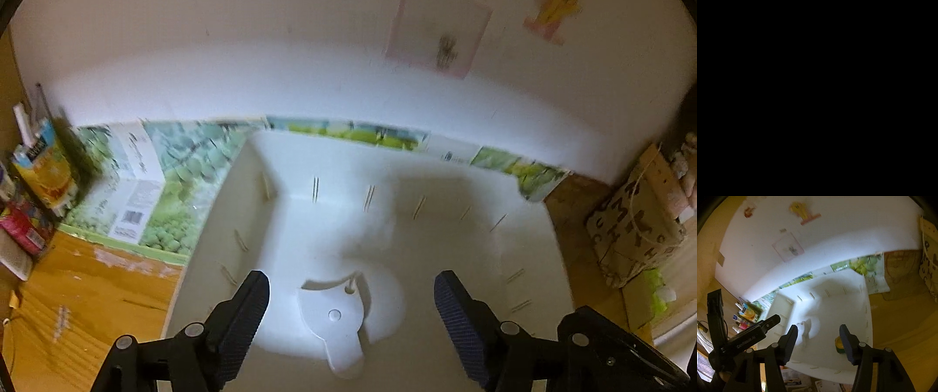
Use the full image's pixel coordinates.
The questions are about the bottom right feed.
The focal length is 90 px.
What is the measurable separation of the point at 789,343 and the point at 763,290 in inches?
14.70

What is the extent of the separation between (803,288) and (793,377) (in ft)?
0.911

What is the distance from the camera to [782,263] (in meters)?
0.250

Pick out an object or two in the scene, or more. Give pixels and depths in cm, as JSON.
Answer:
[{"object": "gold cap", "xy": [838, 344], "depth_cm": 17.1}, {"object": "bin", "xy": [840, 304], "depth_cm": 28.0}]

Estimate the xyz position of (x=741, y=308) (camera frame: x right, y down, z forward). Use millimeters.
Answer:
(-470, 34, 420)

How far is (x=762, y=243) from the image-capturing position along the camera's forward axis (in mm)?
190

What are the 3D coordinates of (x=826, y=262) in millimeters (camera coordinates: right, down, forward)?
(20, -110, 236)

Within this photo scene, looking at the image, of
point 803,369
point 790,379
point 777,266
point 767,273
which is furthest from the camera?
point 767,273

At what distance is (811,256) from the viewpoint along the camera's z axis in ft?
0.742

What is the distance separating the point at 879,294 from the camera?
0.754 feet

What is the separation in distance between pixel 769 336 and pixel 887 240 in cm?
46.0

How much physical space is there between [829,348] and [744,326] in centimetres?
53.7

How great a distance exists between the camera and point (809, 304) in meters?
0.343

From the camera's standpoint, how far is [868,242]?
0.166 metres

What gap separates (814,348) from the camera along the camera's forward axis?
9.30 inches

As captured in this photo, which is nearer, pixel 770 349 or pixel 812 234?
pixel 770 349

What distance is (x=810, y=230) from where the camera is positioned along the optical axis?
0.166 metres

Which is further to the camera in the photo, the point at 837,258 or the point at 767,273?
the point at 767,273
